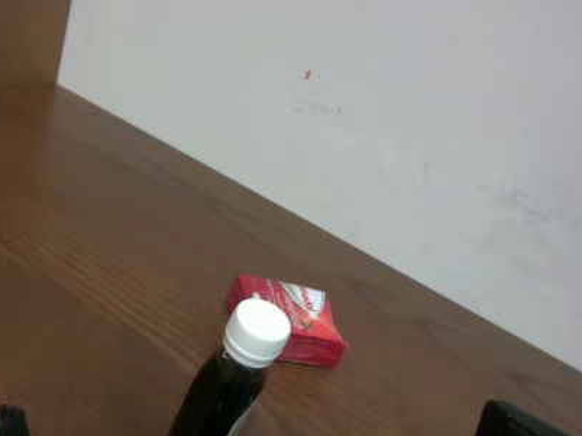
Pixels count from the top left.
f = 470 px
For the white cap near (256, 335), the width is 29 millimetres.
